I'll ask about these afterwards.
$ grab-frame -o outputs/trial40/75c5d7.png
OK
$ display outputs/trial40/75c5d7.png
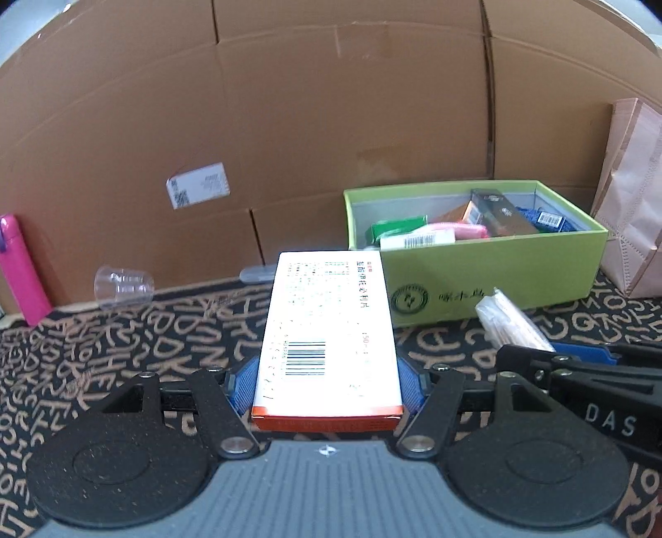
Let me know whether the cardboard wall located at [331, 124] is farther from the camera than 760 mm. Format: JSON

{"result": false}

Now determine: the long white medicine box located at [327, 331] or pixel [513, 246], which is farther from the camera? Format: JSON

{"result": "pixel [513, 246]"}

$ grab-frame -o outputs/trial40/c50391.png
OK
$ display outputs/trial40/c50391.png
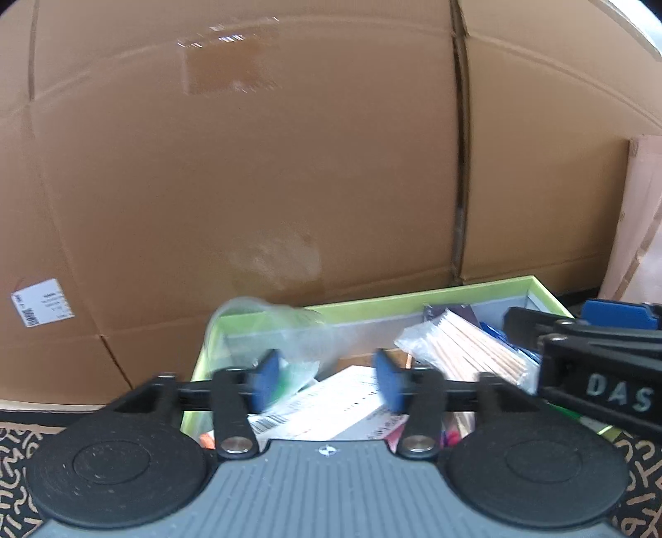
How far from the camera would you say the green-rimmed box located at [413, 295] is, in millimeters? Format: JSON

{"result_mm": 233}

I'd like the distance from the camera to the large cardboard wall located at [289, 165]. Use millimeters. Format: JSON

{"result_mm": 199}

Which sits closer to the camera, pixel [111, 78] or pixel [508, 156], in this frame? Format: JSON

{"result": "pixel [111, 78]"}

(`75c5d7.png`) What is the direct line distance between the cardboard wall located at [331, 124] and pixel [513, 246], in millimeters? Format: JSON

{"result_mm": 238}

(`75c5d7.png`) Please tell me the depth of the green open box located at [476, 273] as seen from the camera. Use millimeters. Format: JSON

{"result_mm": 246}

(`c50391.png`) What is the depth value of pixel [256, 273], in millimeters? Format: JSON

{"result_mm": 229}

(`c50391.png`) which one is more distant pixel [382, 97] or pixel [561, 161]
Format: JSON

{"result": "pixel [561, 161]"}

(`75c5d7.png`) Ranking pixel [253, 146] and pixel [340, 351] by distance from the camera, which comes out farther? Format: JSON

{"result": "pixel [253, 146]"}

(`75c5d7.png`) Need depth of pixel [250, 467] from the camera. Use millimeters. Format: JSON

{"result_mm": 53}

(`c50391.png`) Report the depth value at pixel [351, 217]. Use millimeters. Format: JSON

{"result_mm": 226}

